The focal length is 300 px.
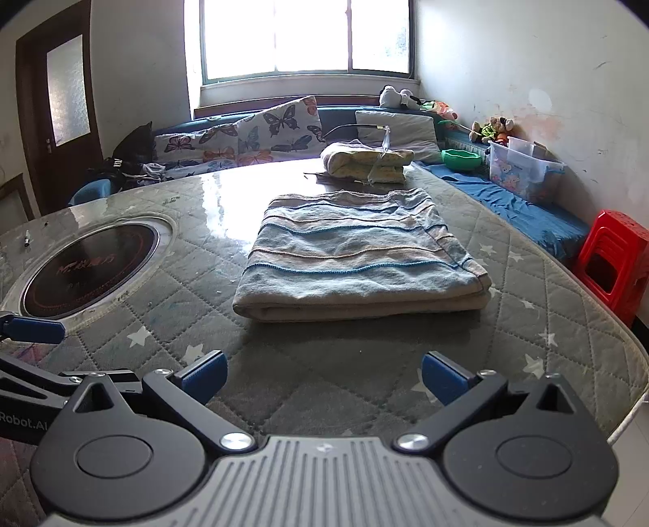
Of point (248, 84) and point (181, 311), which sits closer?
point (181, 311)

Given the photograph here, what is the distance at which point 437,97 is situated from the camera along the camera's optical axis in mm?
2305

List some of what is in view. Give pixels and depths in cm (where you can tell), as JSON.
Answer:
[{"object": "clear storage box", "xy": [523, 170]}, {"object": "table", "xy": [527, 324], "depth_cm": 21.3}, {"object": "red plastic stool", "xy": [613, 260]}, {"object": "green bowl", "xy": [463, 159], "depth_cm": 165.3}]

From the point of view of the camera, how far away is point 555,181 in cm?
125.5

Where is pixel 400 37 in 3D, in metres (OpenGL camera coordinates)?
(0.802, 2.544, -2.305)

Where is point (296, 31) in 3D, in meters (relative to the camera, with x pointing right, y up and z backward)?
(-0.264, 2.388, -2.151)

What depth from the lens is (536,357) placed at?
0.18 m

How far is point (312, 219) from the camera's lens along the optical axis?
0.31 meters

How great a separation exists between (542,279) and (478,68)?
235.4 centimetres

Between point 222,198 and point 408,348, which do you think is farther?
point 222,198

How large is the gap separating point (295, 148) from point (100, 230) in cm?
165.7

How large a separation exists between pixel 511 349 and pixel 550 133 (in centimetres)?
186.8

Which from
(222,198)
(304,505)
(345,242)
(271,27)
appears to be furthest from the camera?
(271,27)

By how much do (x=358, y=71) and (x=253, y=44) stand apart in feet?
3.51

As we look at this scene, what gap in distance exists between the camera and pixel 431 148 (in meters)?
1.90

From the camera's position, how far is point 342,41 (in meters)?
2.28

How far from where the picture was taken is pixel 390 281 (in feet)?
0.73

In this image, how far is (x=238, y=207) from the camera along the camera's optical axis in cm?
42.6
